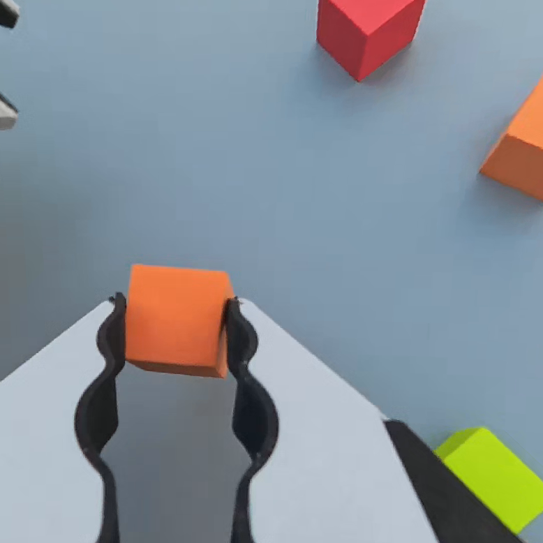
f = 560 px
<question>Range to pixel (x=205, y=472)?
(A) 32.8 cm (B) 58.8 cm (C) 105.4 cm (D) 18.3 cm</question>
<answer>(D) 18.3 cm</answer>
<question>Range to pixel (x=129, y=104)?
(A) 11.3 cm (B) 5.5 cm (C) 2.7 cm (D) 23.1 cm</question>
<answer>(D) 23.1 cm</answer>
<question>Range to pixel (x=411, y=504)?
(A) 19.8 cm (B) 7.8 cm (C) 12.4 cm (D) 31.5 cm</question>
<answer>(B) 7.8 cm</answer>
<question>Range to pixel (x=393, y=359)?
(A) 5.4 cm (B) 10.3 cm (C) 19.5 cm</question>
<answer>(C) 19.5 cm</answer>
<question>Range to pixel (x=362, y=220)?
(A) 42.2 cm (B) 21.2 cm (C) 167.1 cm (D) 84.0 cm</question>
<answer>(B) 21.2 cm</answer>
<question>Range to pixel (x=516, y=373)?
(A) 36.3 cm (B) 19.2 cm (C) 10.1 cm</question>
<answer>(B) 19.2 cm</answer>
